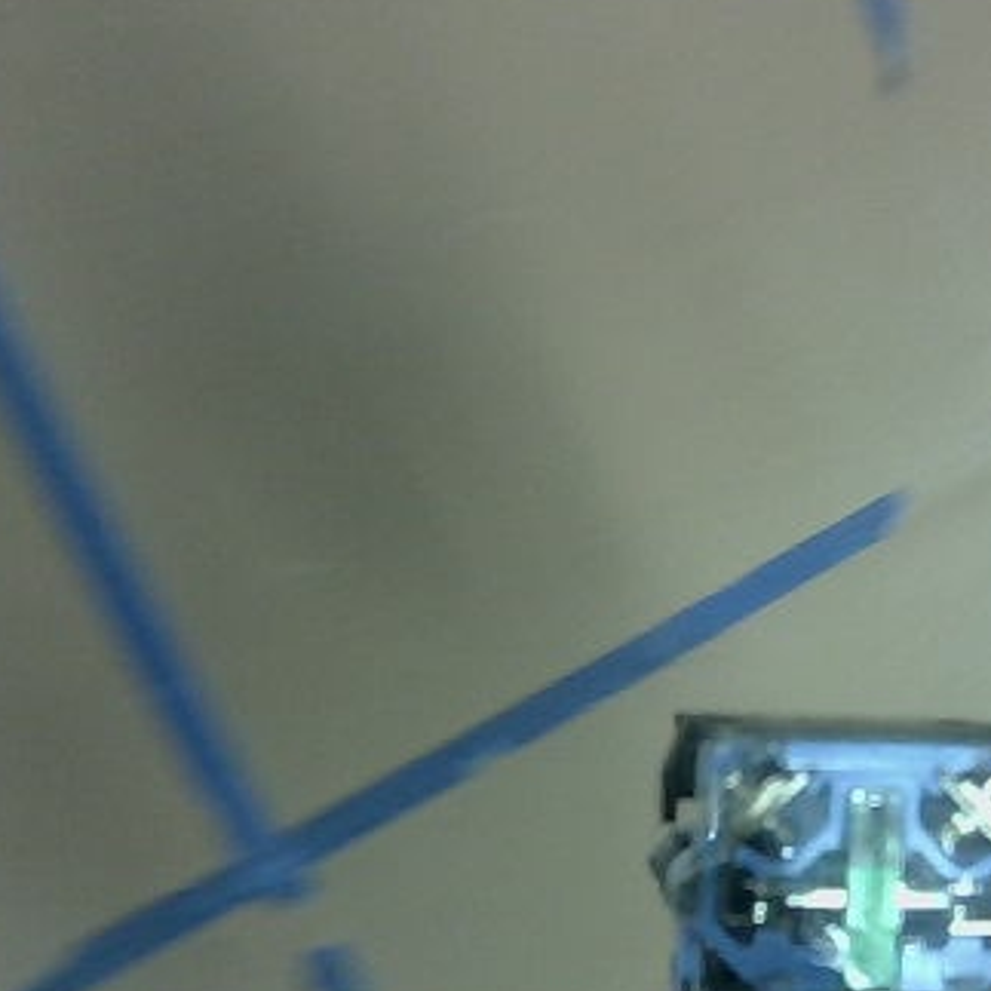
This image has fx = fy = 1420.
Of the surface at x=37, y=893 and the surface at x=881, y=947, the surface at x=37, y=893 is lower.
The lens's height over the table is 32cm.
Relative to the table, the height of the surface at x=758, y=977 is 20cm.
